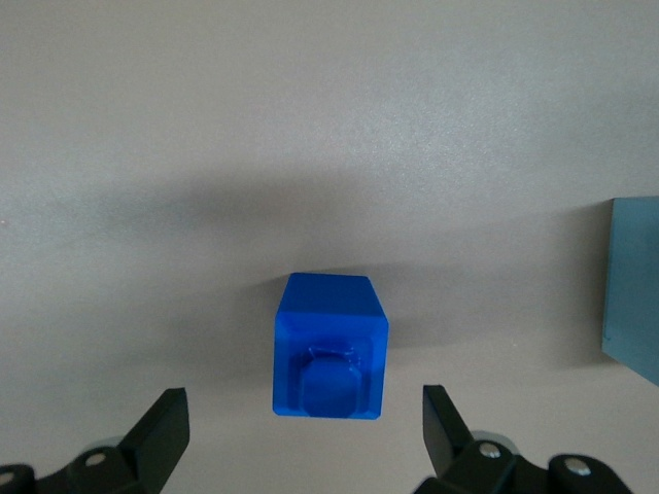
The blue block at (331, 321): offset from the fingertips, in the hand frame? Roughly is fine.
right by 0 inches / up by 1 inch / forward by 0 inches
